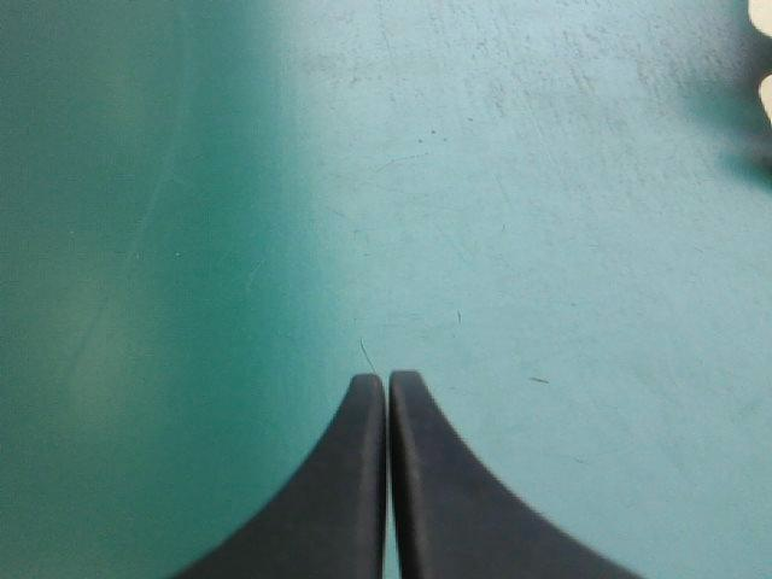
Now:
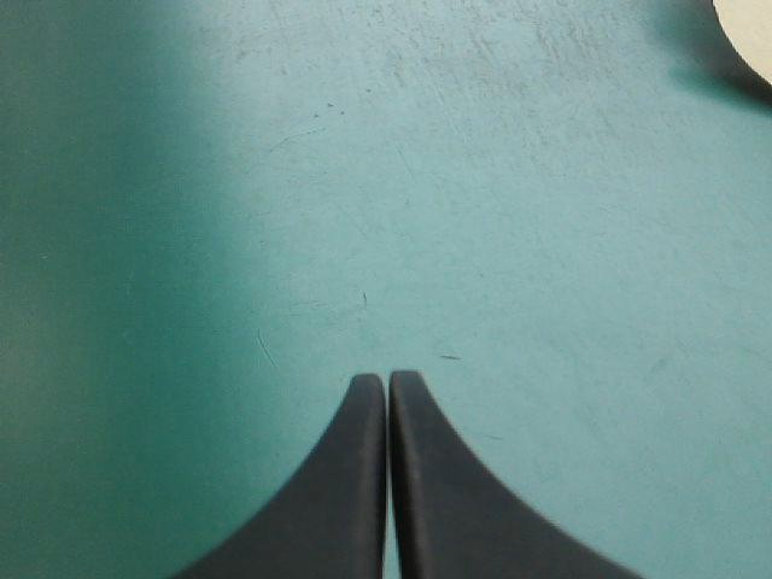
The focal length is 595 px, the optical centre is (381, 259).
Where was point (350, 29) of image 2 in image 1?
[455, 60]
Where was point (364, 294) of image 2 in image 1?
[459, 313]
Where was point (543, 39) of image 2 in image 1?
[644, 77]
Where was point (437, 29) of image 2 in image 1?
[539, 63]
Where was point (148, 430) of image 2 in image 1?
[262, 417]
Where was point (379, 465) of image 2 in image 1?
on the gripper
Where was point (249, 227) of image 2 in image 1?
[355, 241]
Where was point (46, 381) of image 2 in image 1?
[176, 365]
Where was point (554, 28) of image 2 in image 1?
[656, 67]
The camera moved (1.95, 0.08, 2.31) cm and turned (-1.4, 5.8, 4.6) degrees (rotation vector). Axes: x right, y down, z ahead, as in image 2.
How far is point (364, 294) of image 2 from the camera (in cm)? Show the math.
Same point in image 1: (459, 313)
Lens distortion: small
Corrected for the turn = (459, 313) rotated by (1.4, -5.8, -4.6) degrees = (402, 294)
Shift in x = 402 - 364 = 38 px
Pixels from centre = 402 - 381 = 21 px
Depth = (focal length · move right - pixels from centre · move ahead) / shift = (595 · 1.95 - 21 · 2.31) / 38 = (1160.25 - 48.51) / 38 = 1111.74 / 38 = 29.3 cm
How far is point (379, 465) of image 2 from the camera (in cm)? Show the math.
Same point in image 1: it moves with the camera, so can't triangulate
Estimated depth ≈ 8.8 cm
